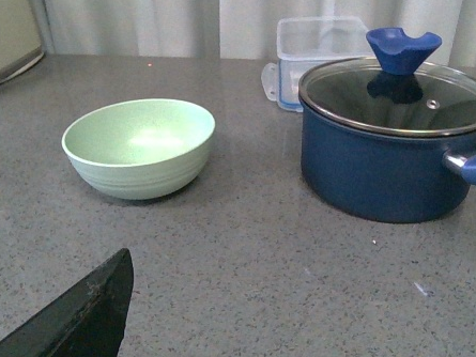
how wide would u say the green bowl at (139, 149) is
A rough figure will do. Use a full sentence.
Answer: The width across the green bowl at (139, 149) works out to 5 in.
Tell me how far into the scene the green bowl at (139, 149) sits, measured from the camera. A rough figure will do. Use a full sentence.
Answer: The range from the camera to the green bowl at (139, 149) is 17 in.
